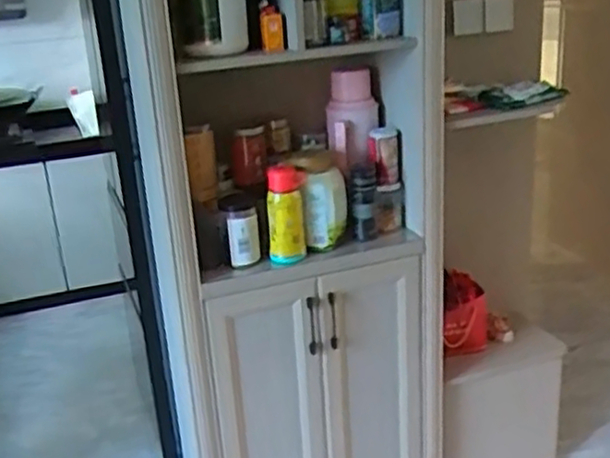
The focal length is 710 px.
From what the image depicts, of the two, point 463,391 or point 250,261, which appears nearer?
point 250,261

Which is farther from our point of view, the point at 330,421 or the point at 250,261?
the point at 330,421

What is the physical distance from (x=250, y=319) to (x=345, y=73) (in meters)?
0.595

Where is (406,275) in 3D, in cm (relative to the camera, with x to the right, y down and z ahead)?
(23.6, 10.8, 167.1)

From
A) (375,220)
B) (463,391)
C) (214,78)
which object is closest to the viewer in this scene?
(214,78)

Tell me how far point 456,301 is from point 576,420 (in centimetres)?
79.5

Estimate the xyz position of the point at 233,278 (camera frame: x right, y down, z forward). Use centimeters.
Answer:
(-15.5, 10.8, 155.5)

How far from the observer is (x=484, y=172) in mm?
1788

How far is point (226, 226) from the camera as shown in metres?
1.546

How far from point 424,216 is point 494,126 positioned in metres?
0.275

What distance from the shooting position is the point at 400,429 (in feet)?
5.965

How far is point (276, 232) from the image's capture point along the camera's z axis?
1552 millimetres

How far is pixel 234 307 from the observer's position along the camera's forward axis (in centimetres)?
157.4

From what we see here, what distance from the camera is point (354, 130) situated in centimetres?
167.6

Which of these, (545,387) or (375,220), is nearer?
(375,220)

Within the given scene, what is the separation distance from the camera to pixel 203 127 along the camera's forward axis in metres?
1.569

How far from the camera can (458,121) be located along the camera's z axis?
1.677 meters

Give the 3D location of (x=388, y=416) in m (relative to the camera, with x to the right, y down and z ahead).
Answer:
(0.209, 0.472, 1.812)

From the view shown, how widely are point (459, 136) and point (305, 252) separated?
457 mm

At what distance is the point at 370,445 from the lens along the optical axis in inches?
72.36

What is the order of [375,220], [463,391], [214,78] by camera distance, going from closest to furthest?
[214,78] < [375,220] < [463,391]

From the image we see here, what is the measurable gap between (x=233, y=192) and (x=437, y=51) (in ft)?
1.862

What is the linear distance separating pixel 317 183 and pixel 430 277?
383 millimetres
